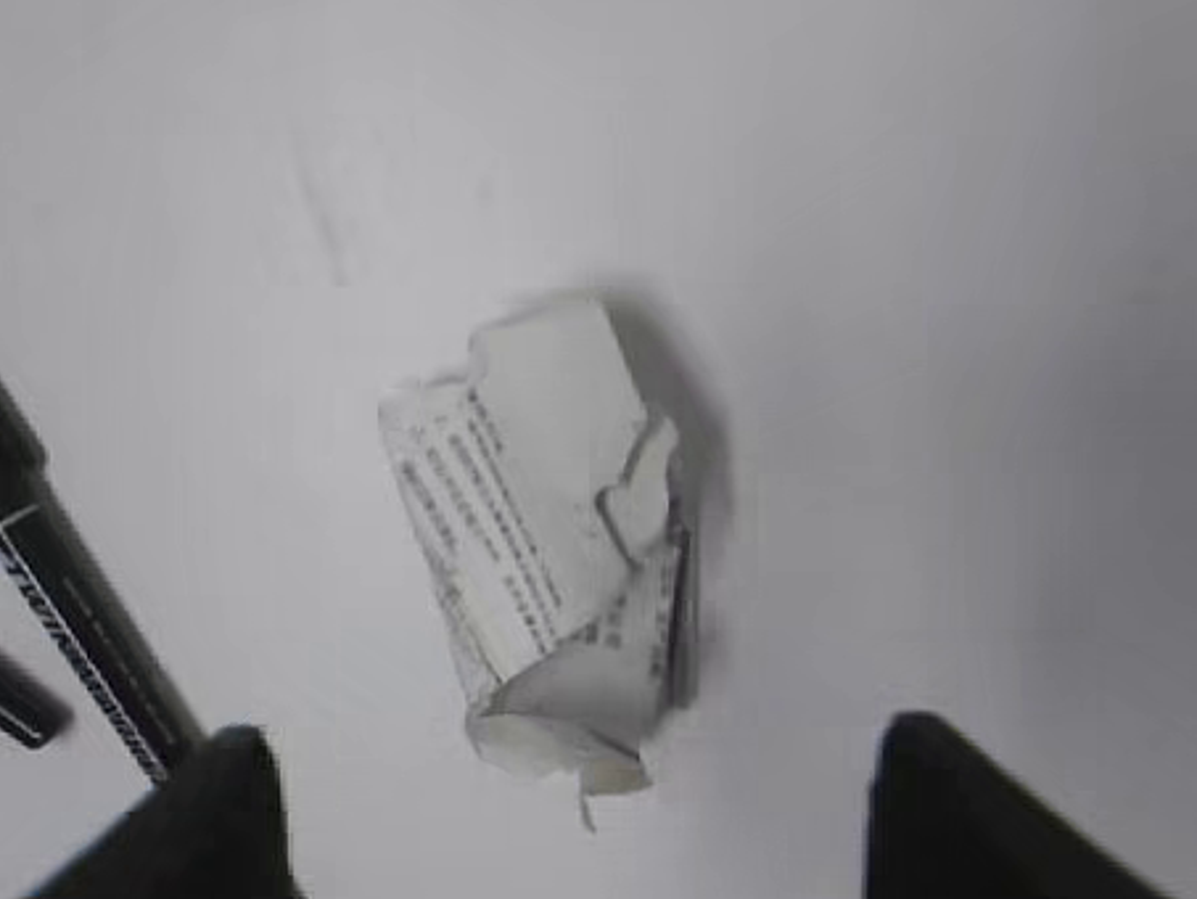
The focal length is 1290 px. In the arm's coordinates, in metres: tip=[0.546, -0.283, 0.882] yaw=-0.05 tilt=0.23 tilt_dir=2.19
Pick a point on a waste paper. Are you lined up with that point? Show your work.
Waste paper: at (553, 551)
Spot straight below the gripper: (657, 557)
Error right in the image ≈ -0.017 m
Error up in the image ≈ 0.001 m
Image right, in the arm's axes = (cos(yaw), sin(yaw)) = (cos(-0.05), sin(-0.05)) = (0.999, -0.050)
Image up, in the arm's axes = (-sin(yaw), cos(yaw)) = (0.050, 0.999)
Move = error right × image right + error up × image up = -0.017 × (0.999, -0.050) + 0.001 × (0.050, 0.999) = (-0.017, 0.002) m
Target = tip + move = (0.546, -0.283) + (-0.017, 0.002) = (0.529, -0.281) m
Length of the move = √((-0.017)² + 0.002²) = 0.017 m
Lined up (within 0.02 m)? 0.017 < 0.02, so yes
